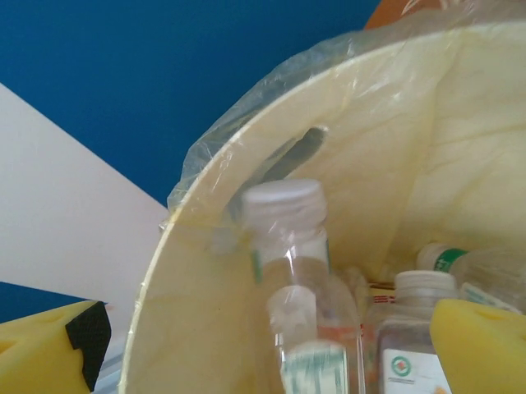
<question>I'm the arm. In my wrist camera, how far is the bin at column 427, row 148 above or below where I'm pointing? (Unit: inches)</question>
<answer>up 0.6 inches</answer>
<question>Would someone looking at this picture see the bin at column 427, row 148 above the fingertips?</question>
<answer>yes</answer>
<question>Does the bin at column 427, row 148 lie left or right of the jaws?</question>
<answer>right</answer>
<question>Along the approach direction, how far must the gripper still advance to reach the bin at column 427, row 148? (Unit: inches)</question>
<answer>4.7 inches</answer>
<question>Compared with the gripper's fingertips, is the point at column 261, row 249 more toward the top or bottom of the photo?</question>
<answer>top</answer>
